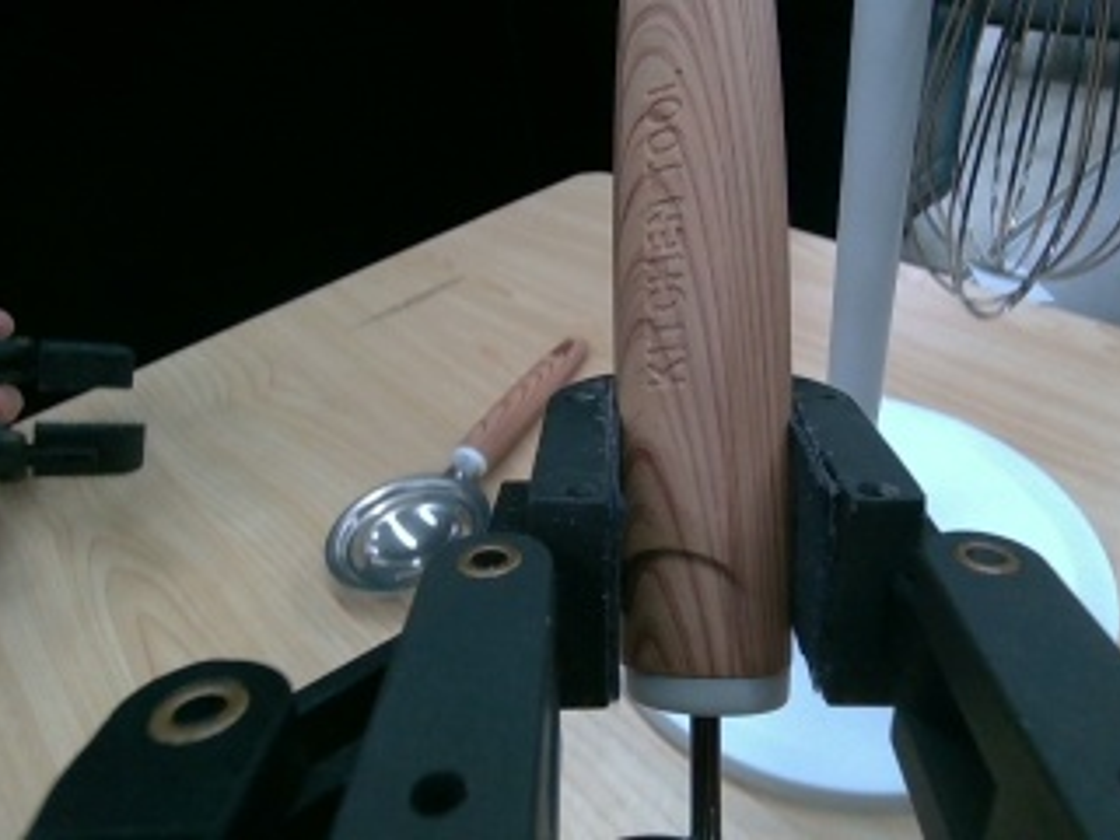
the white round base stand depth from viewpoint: 250 mm
